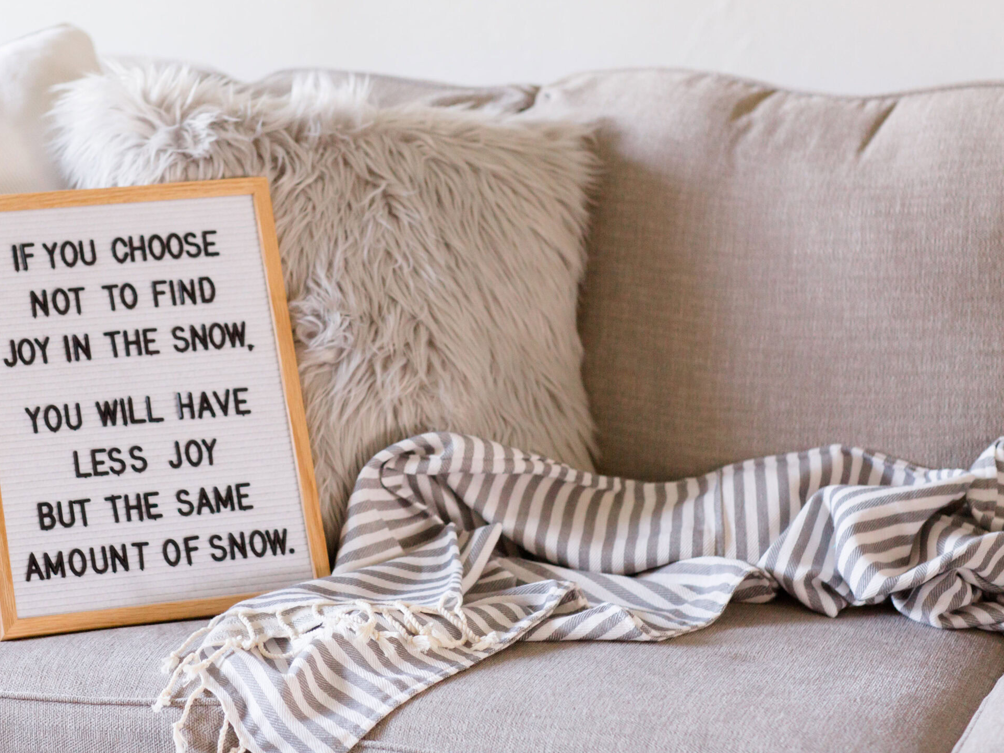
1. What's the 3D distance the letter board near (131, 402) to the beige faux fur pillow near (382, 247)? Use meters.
0.28 metres
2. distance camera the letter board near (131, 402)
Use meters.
1.60 metres
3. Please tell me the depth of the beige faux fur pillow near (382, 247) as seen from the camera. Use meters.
1.65 metres
